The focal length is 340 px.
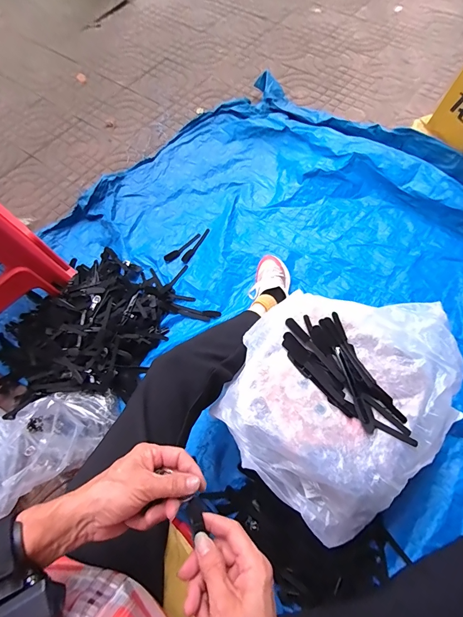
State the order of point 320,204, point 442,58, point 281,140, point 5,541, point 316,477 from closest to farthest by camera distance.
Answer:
point 5,541 < point 316,477 < point 320,204 < point 281,140 < point 442,58

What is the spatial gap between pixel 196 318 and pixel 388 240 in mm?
625

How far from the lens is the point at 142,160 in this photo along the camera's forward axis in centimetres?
122.6

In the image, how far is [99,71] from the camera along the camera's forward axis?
153.3 cm

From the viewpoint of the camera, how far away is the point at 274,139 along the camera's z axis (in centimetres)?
120.9

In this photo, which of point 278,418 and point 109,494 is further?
point 278,418

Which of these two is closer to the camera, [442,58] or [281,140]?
[281,140]

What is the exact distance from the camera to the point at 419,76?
140.6 centimetres

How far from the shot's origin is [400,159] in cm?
104.3

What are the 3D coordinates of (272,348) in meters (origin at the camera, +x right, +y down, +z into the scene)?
(0.074, 0.073, 0.607)

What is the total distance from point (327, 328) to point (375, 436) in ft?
0.628

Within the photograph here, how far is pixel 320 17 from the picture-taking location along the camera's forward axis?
169.4cm

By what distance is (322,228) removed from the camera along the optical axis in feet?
3.437

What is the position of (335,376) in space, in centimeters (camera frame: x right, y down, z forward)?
(17.8, 11.6, 57.2)

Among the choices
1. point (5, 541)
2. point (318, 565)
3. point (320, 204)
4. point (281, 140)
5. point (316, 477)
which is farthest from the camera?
point (281, 140)

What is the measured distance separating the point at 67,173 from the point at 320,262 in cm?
98.2

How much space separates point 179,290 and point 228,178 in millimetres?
469

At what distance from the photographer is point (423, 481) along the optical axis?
2.351 feet

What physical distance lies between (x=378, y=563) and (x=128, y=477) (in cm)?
60.7

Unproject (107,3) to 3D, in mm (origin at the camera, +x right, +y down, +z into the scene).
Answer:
(-681, -1681, 1843)

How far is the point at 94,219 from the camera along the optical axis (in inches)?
43.86

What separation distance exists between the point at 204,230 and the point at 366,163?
553 millimetres

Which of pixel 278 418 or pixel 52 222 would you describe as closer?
pixel 278 418
